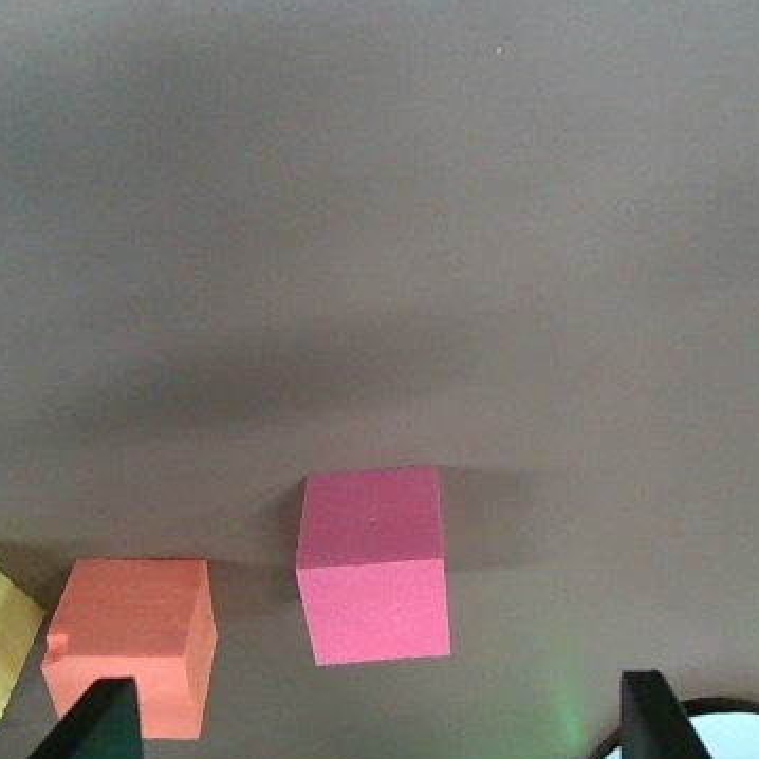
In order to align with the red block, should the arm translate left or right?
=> left
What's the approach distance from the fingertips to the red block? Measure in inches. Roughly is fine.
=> roughly 6 inches
